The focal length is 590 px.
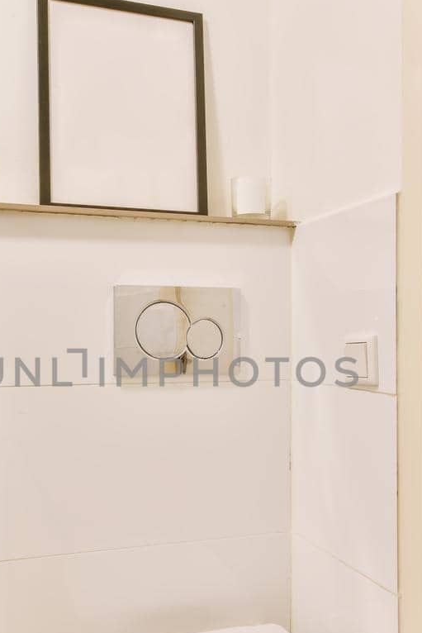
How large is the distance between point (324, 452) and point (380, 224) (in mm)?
423

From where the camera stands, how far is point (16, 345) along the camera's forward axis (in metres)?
1.04

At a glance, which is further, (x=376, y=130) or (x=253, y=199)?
(x=253, y=199)

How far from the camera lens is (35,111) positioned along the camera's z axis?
1.15 metres

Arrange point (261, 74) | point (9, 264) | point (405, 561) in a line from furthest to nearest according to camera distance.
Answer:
1. point (261, 74)
2. point (9, 264)
3. point (405, 561)

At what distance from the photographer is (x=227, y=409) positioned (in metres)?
1.18

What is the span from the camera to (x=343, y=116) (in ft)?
3.59

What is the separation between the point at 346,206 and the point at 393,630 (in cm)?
70

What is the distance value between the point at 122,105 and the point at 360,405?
741mm

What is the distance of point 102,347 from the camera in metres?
1.10

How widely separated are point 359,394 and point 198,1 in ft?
2.92

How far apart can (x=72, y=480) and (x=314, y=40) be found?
0.95 m

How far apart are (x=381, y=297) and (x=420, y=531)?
14.1 inches

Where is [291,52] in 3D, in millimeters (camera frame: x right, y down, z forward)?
(159, -530, 1269)

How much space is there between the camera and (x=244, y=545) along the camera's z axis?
3.82 feet

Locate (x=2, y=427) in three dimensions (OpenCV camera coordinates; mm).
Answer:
(-380, 204, 1024)

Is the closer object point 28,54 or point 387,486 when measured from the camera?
point 387,486

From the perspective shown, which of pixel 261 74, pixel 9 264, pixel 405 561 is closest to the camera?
pixel 405 561

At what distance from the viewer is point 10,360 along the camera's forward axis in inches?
40.7

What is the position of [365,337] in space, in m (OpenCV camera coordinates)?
(0.25, 0.04, 0.99)

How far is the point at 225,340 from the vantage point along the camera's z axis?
117cm

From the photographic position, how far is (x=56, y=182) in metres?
1.13

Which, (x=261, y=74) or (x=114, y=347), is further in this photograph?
(x=261, y=74)
